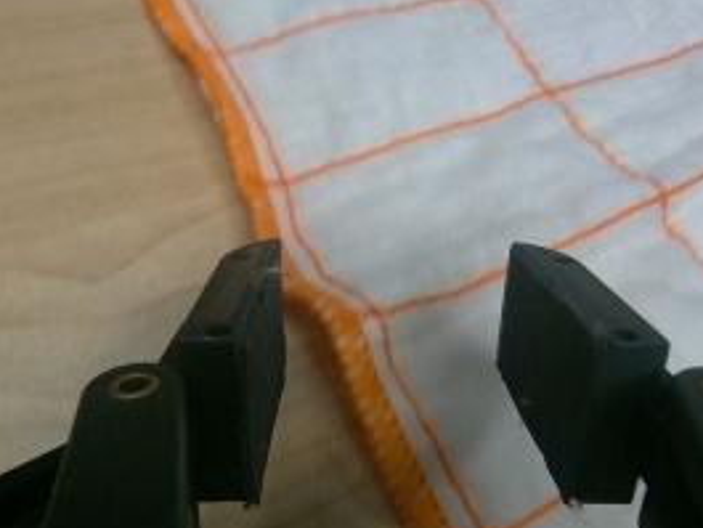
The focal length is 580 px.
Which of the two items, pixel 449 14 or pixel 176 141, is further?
pixel 449 14

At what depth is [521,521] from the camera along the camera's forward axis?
10.8 centimetres

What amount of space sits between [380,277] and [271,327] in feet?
0.145

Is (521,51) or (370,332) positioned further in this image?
(521,51)

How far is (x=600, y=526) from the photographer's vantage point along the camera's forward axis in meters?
0.109

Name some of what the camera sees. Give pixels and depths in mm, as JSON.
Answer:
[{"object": "cloth", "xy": [576, 123], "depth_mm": 163}]

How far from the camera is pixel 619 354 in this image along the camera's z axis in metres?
0.071

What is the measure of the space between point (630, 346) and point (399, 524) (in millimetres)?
57

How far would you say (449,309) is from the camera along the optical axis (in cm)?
12.8

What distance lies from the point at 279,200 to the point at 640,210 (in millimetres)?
93

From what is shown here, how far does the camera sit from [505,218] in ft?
0.469

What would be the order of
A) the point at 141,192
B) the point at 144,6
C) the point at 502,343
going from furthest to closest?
the point at 144,6 > the point at 141,192 > the point at 502,343

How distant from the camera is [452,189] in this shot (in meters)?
0.145

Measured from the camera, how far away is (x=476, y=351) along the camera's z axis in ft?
0.408

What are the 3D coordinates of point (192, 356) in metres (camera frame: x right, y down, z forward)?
(-0.020, 0.012, 0.072)

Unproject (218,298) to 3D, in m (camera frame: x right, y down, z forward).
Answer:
(-0.019, 0.005, 0.081)

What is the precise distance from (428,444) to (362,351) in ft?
0.074

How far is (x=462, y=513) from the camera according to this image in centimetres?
10.7
